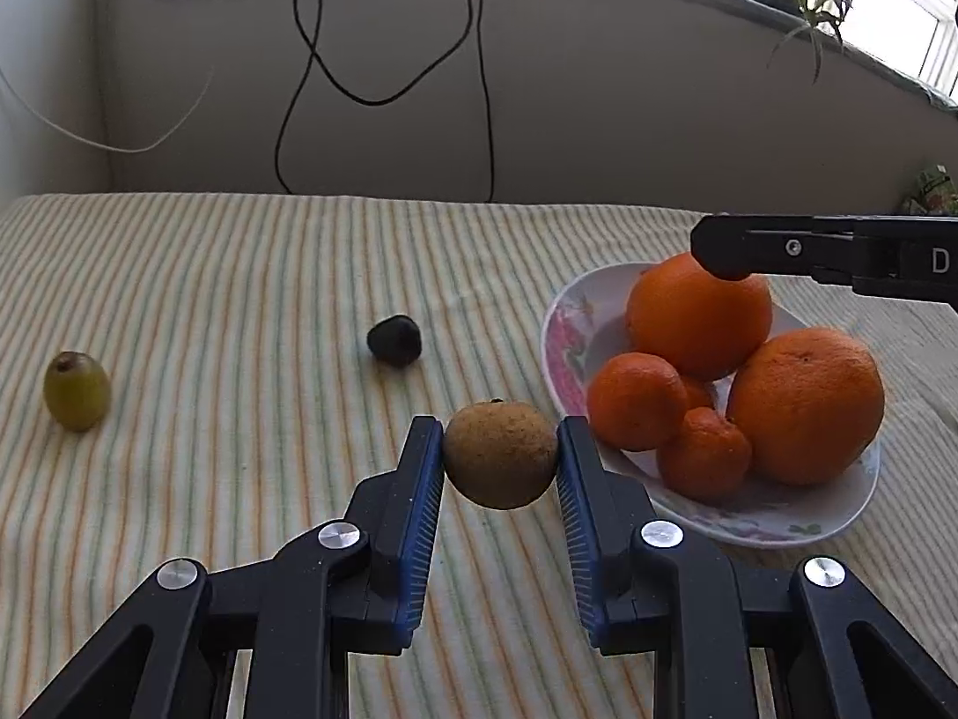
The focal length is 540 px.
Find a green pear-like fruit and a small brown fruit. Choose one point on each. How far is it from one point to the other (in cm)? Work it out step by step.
Green pear-like fruit: pixel (77, 385), depth ≈ 16.8 cm
Small brown fruit: pixel (498, 448), depth ≈ 10.3 cm
Gap in the image plane ≈ 17.1 cm
Depth gap = 16.8 − 10.3 = 6.5 cm
Total distance = √(gap in the image plane² + depth gap²) = √(17.1² + 6.5²) = 18.3 cm
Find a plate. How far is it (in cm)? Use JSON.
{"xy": [581, 329], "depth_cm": 25.5}
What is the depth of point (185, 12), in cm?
39.2
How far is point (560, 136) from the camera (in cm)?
57.4
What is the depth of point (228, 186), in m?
0.504
